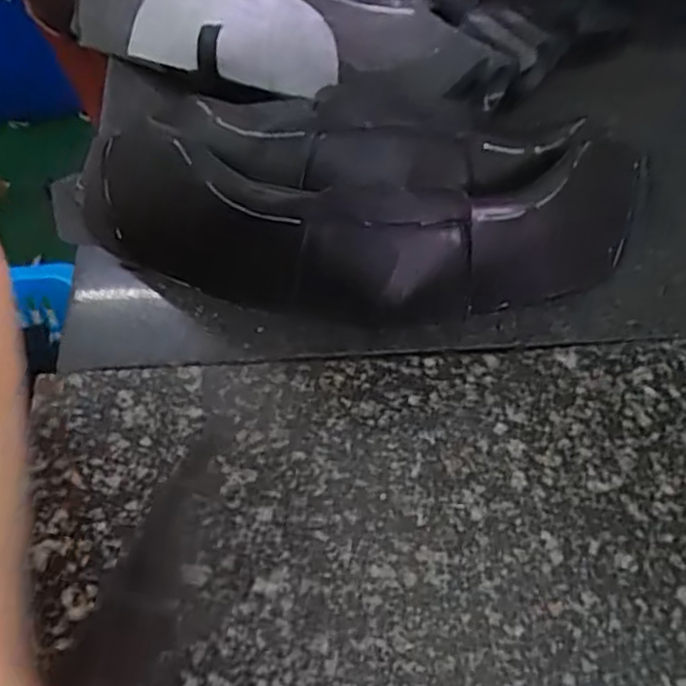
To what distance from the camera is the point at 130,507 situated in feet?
0.878

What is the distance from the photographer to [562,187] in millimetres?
307

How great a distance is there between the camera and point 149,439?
11.28 inches

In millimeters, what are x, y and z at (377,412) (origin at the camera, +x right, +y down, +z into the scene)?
(15, 31, 300)

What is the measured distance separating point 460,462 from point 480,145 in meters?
0.140

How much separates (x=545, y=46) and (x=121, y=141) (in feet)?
0.880

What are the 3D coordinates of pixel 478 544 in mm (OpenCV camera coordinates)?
(53, 78, 265)

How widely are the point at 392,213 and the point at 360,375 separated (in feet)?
0.245

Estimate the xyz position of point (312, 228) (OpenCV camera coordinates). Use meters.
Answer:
(-0.013, -0.050, 0.295)

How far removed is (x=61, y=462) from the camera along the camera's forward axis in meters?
0.276

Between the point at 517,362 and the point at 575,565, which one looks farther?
the point at 517,362

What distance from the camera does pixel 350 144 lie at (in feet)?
0.986

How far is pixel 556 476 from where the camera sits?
28.4 centimetres

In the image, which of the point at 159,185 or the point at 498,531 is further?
the point at 159,185

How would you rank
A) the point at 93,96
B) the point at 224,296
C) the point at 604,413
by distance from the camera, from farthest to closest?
the point at 93,96
the point at 224,296
the point at 604,413

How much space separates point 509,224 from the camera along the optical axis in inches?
11.92

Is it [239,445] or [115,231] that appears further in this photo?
[115,231]

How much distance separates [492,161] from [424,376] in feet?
0.336

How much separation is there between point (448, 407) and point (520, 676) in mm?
110

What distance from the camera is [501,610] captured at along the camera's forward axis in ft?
0.820

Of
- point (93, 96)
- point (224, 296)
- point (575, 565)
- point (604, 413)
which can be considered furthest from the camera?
point (93, 96)

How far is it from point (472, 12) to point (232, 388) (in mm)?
291

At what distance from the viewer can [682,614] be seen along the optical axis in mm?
252
